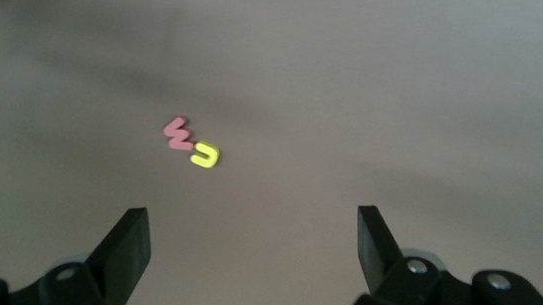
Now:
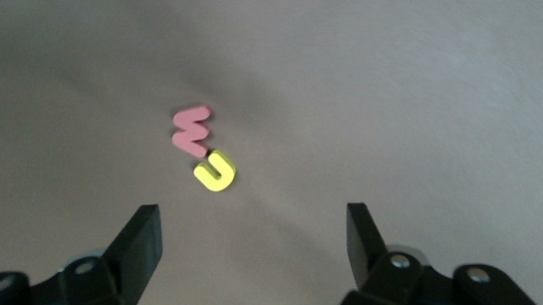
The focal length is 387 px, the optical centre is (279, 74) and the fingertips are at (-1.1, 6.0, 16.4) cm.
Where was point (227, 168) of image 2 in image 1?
[213, 151]
